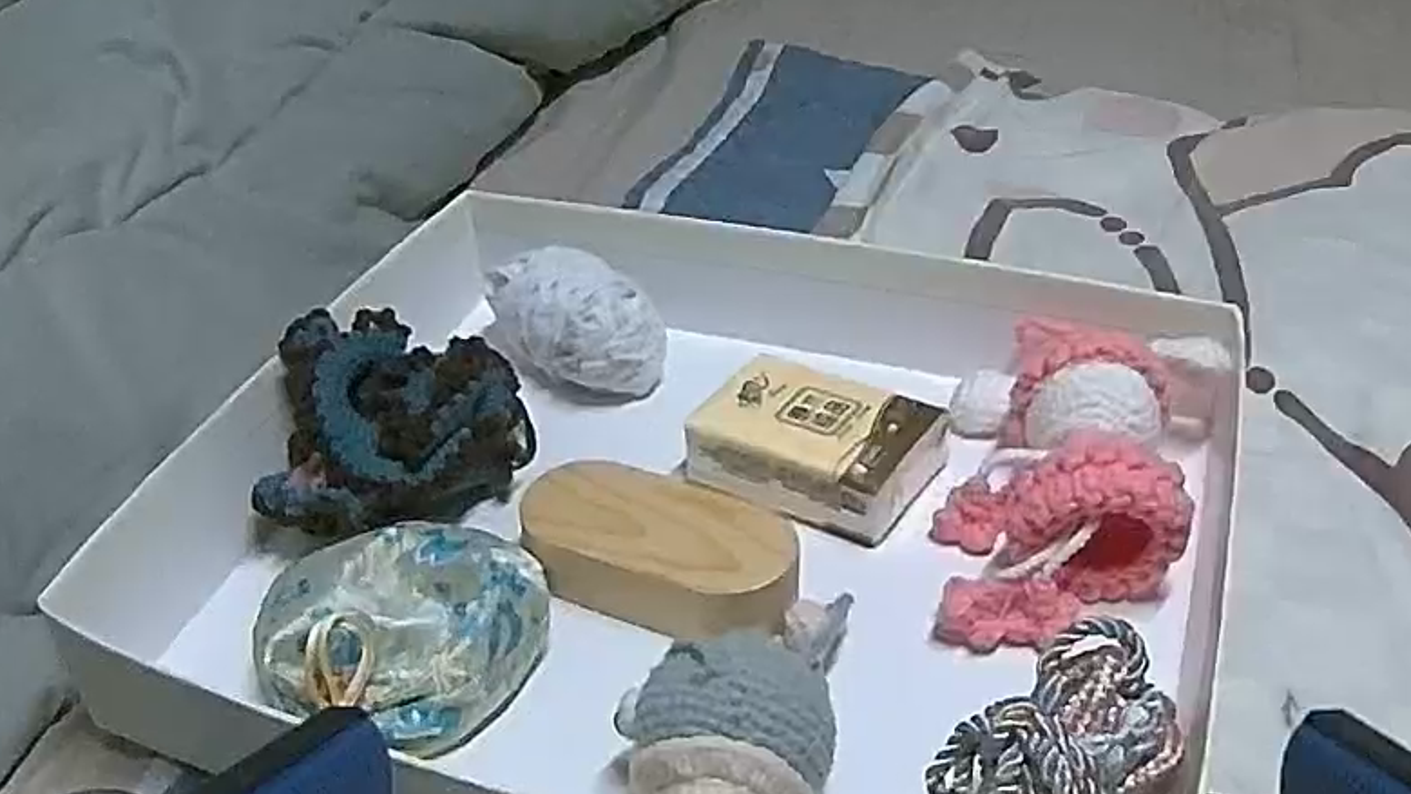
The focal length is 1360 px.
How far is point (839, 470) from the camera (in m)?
0.415
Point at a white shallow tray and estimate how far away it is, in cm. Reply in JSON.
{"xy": [149, 608], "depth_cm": 37.0}
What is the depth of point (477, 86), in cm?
62.5
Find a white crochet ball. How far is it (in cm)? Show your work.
Pixel: (571, 321)
Opposite edges: (553, 382), (599, 259)
Apparent span = √((599 - 553)² + (382 - 259)²) = 131 px
True span ≈ 4.8 cm
Distance from the camera = focal length × true span / apparent span = 1360 × 4.8 / 131 = 49.8 cm
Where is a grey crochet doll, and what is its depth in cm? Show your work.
Pixel: (732, 724)
Opposite edges: (618, 707), (835, 728)
Apparent span = √((835 - 618)² + (728 - 707)²) = 218 px
True span ≈ 5.3 cm
Distance from the camera = focal length × true span / apparent span = 1360 × 5.3 / 218 = 33.1 cm
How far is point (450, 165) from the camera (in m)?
0.606
